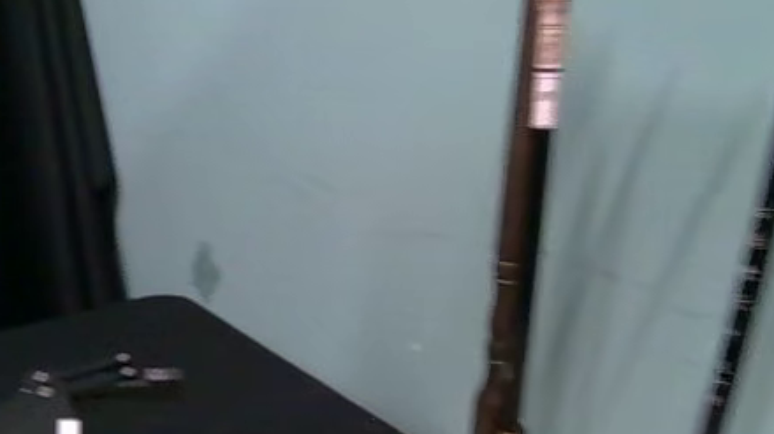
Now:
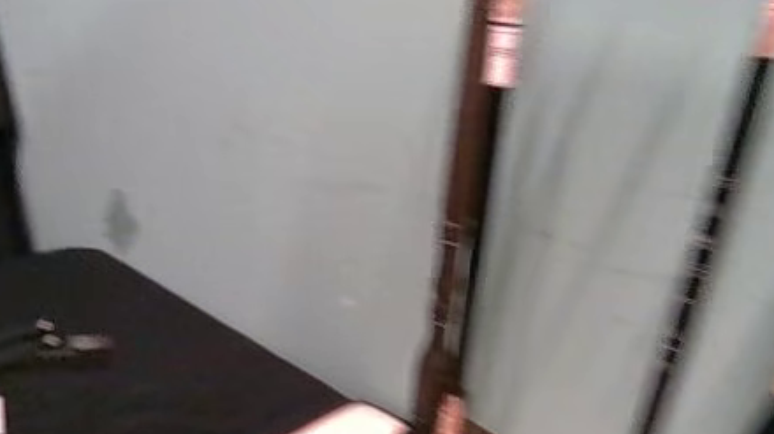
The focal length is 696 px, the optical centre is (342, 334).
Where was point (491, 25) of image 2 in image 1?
[535, 72]
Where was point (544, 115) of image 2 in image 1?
[604, 159]
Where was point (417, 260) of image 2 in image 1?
[482, 305]
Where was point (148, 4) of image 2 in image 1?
[234, 69]
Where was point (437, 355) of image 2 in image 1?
[492, 393]
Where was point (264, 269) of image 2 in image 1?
[336, 315]
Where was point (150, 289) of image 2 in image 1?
[229, 334]
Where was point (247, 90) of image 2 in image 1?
[321, 145]
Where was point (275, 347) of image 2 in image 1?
[345, 390]
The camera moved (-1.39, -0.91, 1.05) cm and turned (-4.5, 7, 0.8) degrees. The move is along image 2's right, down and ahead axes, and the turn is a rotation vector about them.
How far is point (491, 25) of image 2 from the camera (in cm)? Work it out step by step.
In image 1: (535, 72)
Lens distortion: small
Corrected for the turn = (535, 72) rotated by (4.5, -7, -0.8) degrees = (447, 13)
Parallax in x = 447 − 491 = -44 px
Pixels from centre = 447 − 342 = 105 px
Depth = (focal length × move right − pixels from centre × move ahead) / parallax = (696 × (-1.39) − 105 × 1.05) / (-44) = (-967.44 − 110.25) / (-44) = -1077.69 / (-44) = 24.5 cm
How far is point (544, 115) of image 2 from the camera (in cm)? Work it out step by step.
In image 1: (604, 159)
Lens distortion: small
Corrected for the turn = (604, 159) rotated by (4.5, -7, -0.8) degrees = (513, 104)
Parallax in x = 513 − 544 = -31 px
Pixels from centre = 513 − 342 = 171 px
Depth = (focal length × move right − pixels from centre × move ahead) / parallax = (696 × (-1.39) − 171 × 1.05) / (-31) = (-967.44 − 179.55) / (-31) = -1146.99 / (-31) = 37.0 cm
